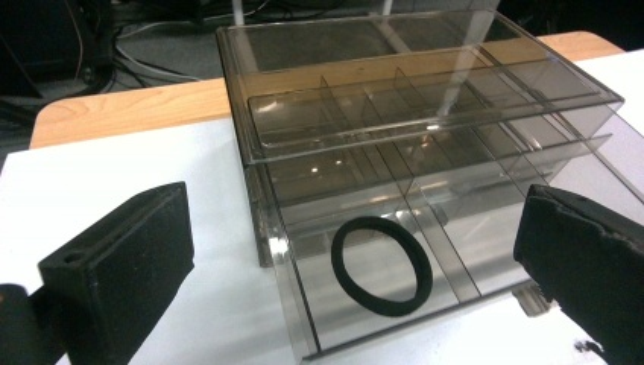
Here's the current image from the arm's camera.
Input: Need depth of the surface at column 457, row 341 from the camera.
Output: About 20.7 cm.
Input: What's the distance between the surface at column 53, row 139 and the surface at column 225, row 333?
Output: About 26.4 cm.
Input: which one closer to camera, the surface at column 66, row 198 or the surface at column 53, row 139?
Output: The surface at column 66, row 198.
Input: What distance is the surface at column 225, row 333 from the camera at?
Output: About 20.0 cm.
Input: Would you say the surface at column 81, row 37 lies more than 200 cm from where the camera is? True or false?
Output: False.
Input: Out of the surface at column 248, row 295 and the surface at column 375, row 32, which is closer in?
Output: The surface at column 248, row 295.
Input: So how far is the surface at column 81, row 37 from the surface at column 248, row 295?
Output: About 133.5 cm.
